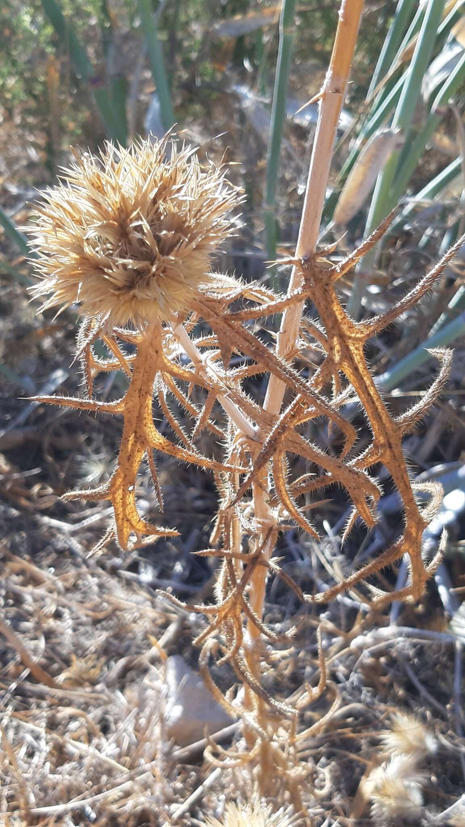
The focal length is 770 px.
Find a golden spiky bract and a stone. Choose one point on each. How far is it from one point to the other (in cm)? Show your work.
Golden spiky bract: at (132, 232), depth ≈ 15.6 cm
Stone: at (190, 704), depth ≈ 28.3 cm
Gap in the image plane ≈ 14.4 cm
Depth gap = 28.3 - 15.6 = 12.7 cm
Total distance = sqrt(gap in the image plane^2 + depth gap^2) = sqrt(14.4^2 + 12.7^2) = 19.2 cm
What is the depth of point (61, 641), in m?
0.311
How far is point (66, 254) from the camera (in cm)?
16.1
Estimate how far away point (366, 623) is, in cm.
28.9
